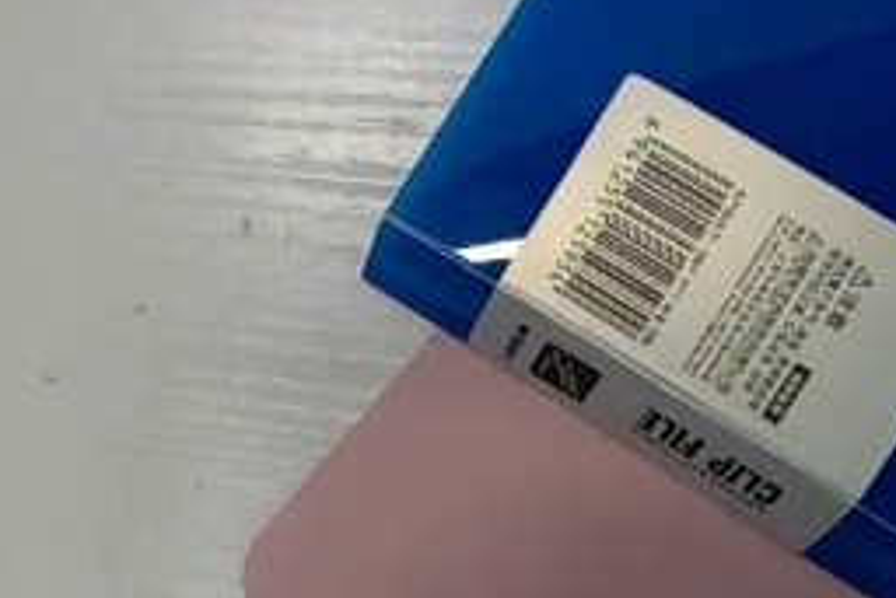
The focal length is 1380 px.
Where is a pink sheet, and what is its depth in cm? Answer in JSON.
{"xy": [516, 596], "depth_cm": 25.2}
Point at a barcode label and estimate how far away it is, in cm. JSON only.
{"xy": [624, 264], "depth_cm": 22.9}
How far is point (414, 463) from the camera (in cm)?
25.2
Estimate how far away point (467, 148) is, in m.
0.233
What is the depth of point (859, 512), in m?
0.229
